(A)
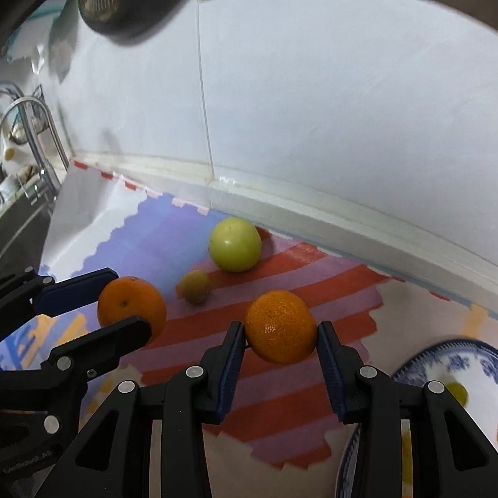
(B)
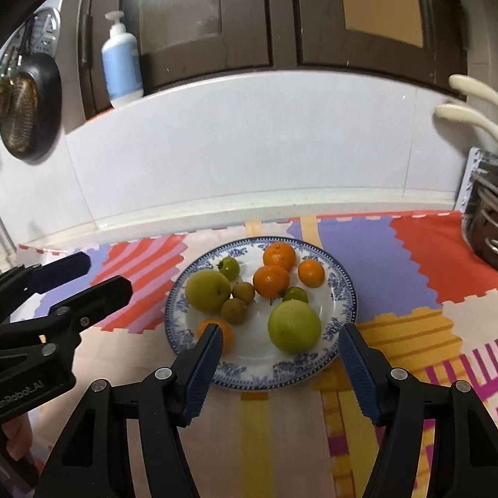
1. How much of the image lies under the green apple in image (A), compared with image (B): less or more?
more
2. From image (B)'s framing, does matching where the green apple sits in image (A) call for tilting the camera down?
yes
